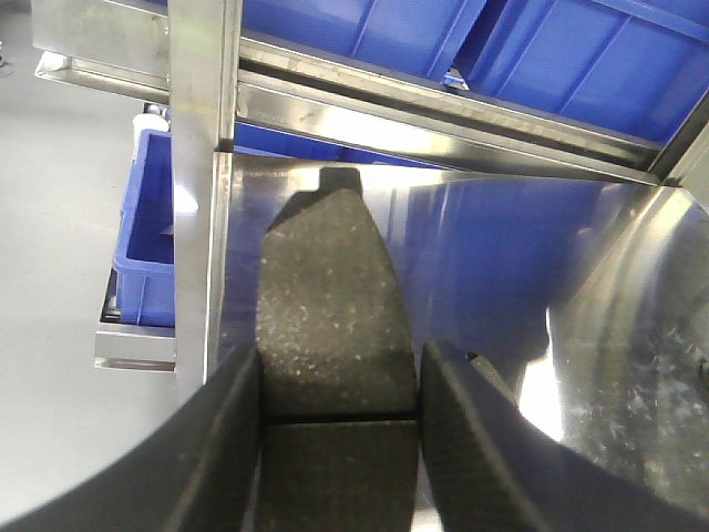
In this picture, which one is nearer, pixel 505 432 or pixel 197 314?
pixel 505 432

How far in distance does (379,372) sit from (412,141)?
54.7 centimetres

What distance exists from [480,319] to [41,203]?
1465mm

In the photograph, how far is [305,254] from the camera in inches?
4.63

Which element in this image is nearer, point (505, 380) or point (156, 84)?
point (505, 380)

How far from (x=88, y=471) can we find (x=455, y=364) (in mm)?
1182

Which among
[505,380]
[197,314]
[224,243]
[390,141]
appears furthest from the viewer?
[197,314]

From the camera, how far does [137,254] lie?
2.841 feet

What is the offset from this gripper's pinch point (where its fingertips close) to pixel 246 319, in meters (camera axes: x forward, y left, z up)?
(0.309, 0.076, -0.032)

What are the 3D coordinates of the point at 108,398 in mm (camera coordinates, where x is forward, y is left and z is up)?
(1188, 509, -340)

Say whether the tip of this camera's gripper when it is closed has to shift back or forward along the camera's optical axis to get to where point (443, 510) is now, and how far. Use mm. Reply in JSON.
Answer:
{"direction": "back", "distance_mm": 19}

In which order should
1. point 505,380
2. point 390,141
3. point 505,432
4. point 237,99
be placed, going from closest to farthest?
point 505,432, point 505,380, point 237,99, point 390,141

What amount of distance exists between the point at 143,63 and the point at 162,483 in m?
0.563

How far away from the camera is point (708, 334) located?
52.8 cm

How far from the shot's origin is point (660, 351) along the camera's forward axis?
496 millimetres

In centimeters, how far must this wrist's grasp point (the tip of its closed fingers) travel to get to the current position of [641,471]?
38.2

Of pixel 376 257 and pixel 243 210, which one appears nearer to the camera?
pixel 376 257

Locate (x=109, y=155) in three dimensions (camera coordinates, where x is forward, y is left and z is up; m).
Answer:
(1.768, 0.755, 0.277)

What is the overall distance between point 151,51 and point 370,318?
0.522 metres

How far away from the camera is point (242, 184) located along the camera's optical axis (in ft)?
1.791

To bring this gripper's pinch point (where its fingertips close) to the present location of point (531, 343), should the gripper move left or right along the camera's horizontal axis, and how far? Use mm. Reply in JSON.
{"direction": "right", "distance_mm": 161}

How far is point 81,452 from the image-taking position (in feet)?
3.601

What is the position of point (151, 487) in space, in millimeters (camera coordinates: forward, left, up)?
(67, 23, -30)

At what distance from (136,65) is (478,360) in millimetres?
437

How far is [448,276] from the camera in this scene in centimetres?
51.0

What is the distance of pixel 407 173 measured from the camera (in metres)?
0.618

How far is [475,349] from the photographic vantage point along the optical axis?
1.481 feet
